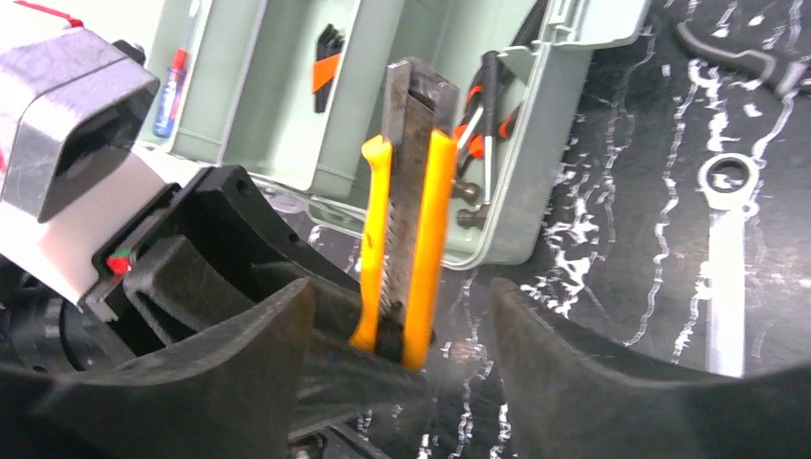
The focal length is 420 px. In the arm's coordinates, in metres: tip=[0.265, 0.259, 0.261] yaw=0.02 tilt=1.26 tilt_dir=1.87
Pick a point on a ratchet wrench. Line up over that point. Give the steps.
Ratchet wrench: at (728, 172)
Going straight down, the gripper lands at: (401, 285)
Gap right in the image: about 0.104 m
Gap up in the image: about 0.096 m
Image right, in the arm's axes = (cos(yaw), sin(yaw)) = (cos(0.02), sin(0.02)) = (1.000, 0.020)
Image up, in the arm's axes = (-sin(yaw), cos(yaw)) = (-0.020, 1.000)
Move = gap right * image right + gap up * image up = 0.104 * (1.000, 0.020) + 0.096 * (-0.020, 1.000) = (0.102, 0.098) m
New position = tip + move = (0.265, 0.259) + (0.102, 0.098) = (0.367, 0.357) m
Distance to move = sqrt(0.102^2 + 0.098^2) = 0.141 m
Lined up before moving (within 0.02 m)? 0.141 >= 0.02, so no
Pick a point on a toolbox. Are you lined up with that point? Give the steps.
Toolbox: at (252, 124)
Going straight down, the gripper lands at: (401, 285)
Gap right in the image: about -0.276 m
Gap up in the image: about 0.212 m
Image right, in the arm's axes = (cos(yaw), sin(yaw)) = (cos(0.02), sin(0.02)) = (1.000, 0.020)
Image up, in the arm's axes = (-sin(yaw), cos(yaw)) = (-0.020, 1.000)
Move = gap right * image right + gap up * image up = -0.276 * (1.000, 0.020) + 0.212 * (-0.020, 1.000) = (-0.280, 0.206) m
New position = tip + move = (0.265, 0.259) + (-0.280, 0.206) = (-0.015, 0.465) m
Distance to move = sqrt((-0.280)^2 + 0.206^2) = 0.348 m
Lined up (within 0.02 m)? 0.348 >= 0.02, so no
